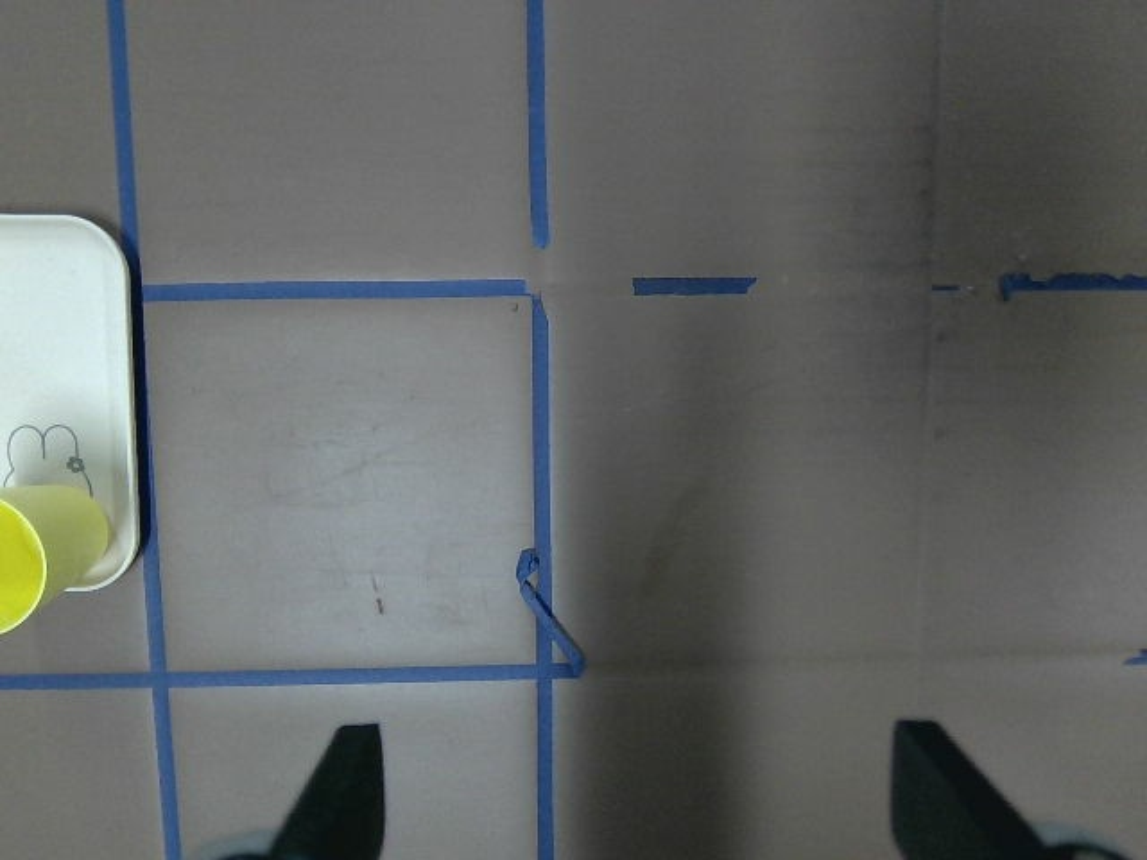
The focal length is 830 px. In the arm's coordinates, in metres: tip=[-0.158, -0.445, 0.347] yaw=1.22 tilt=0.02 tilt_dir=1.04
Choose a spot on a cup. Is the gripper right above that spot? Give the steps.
Cup: pixel (54, 527)
Going straight down, the gripper lands at: (585, 464)
Offset right in the image ≈ -0.284 m
Offset up in the image ≈ -0.020 m
Image right, in the arm's axes = (cos(yaw), sin(yaw)) = (cos(1.22), sin(1.22)) = (0.344, 0.939)
Image up, in the arm's axes = (-sin(yaw), cos(yaw)) = (-0.939, 0.344)
Move = offset right × image right + offset up × image up = -0.284 × (0.344, 0.939) + (-0.020) × (-0.939, 0.344) = (-0.079, -0.274) m
New position = tip + move = (-0.158, -0.445) + (-0.079, -0.274) = (-0.237, -0.719) m
Distance to move = √((-0.079)² + (-0.274)²) = 0.285 m
Lined up (within 0.02 m)? 0.285 ≥ 0.02, so no
